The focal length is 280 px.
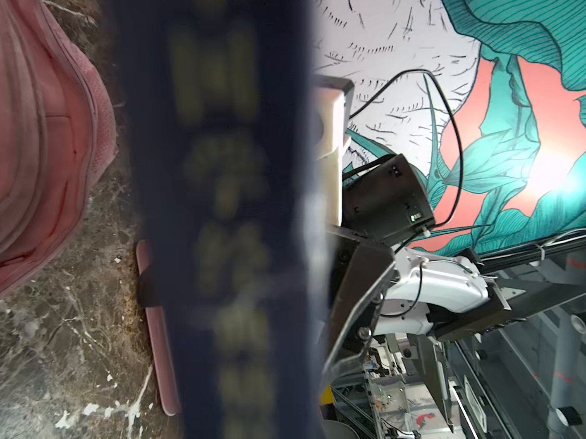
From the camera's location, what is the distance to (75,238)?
0.267 m

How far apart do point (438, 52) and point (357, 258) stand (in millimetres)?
599

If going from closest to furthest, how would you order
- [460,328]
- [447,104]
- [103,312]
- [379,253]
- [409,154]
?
[379,253] → [103,312] → [460,328] → [447,104] → [409,154]

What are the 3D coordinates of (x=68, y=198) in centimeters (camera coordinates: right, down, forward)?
(-18.8, -1.6, 21.7)

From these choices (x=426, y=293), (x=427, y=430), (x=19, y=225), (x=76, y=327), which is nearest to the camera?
(x=427, y=430)

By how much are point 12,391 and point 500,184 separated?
898 mm

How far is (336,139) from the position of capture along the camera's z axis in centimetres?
15.1

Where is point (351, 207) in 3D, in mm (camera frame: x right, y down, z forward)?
(47, -9, 237)

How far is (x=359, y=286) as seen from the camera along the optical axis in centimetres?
13.5

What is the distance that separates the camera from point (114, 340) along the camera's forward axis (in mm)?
278

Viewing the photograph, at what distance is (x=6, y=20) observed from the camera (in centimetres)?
18.9

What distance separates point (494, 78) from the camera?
60.4 centimetres

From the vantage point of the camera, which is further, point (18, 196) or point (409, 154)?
point (409, 154)

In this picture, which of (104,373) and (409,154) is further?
(409,154)

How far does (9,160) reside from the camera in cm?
17.0

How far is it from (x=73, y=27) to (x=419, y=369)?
3.956ft

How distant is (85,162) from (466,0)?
0.677 metres

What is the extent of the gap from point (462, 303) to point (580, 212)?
63.1cm

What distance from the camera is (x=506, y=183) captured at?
0.713 m

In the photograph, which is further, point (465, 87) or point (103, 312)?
point (465, 87)

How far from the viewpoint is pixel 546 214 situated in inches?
29.79

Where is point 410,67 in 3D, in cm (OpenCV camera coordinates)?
(23.5, -29.1, 58.9)

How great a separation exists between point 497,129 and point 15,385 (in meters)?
0.854
